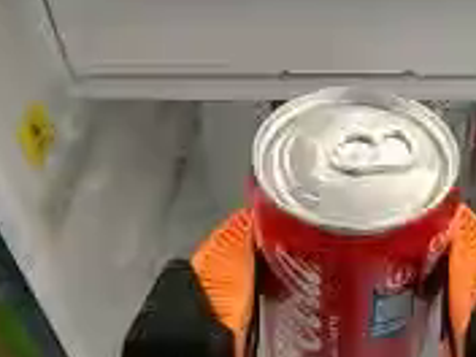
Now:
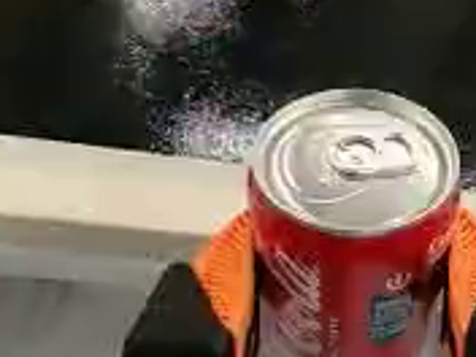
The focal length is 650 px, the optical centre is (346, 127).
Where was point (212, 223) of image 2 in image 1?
out of view
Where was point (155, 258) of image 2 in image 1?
out of view
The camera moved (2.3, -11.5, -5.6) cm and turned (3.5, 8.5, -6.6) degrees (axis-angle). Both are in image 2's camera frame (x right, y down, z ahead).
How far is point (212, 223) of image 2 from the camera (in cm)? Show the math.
Same point in image 1: out of view, so can't triangulate
Depth: about 29.5 cm
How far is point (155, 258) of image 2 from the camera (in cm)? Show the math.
Same point in image 1: out of view, so can't triangulate
Depth: about 29.4 cm
